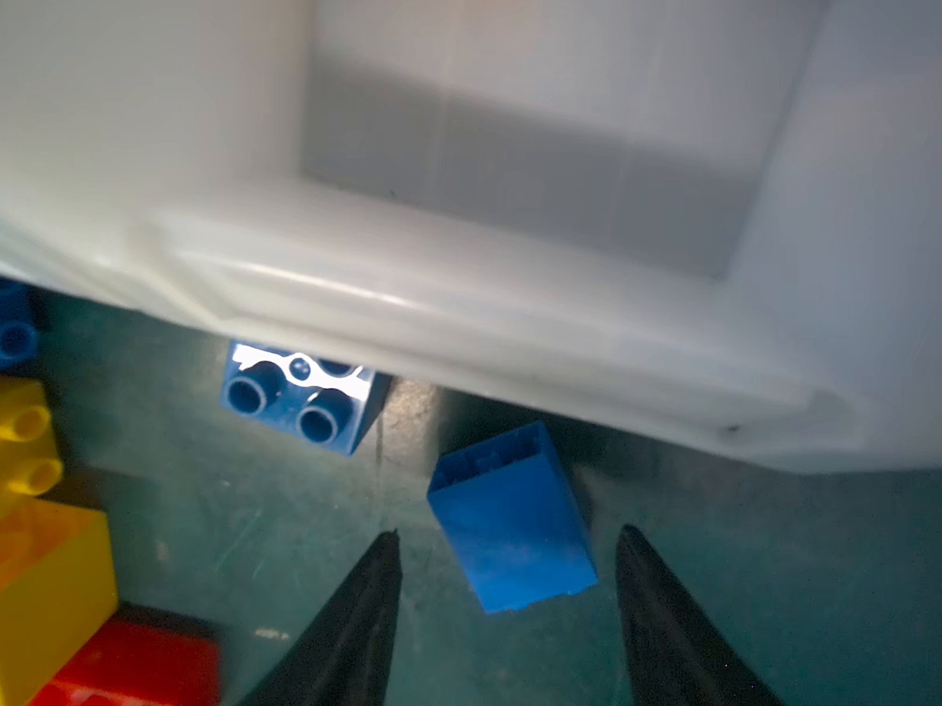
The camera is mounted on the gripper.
<question>Splitting the image with a vertical line between the small blue square brick near (498, 496) and the yellow block near (43, 604), is the yellow block near (43, 604) in the right or left part? Answer in JSON.</question>
<answer>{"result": "left"}</answer>
<question>Suppose the yellow block near (43, 604) gets nudged to the left in the picture; would it end up more centred? Answer in JSON.</question>
<answer>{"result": "no"}</answer>
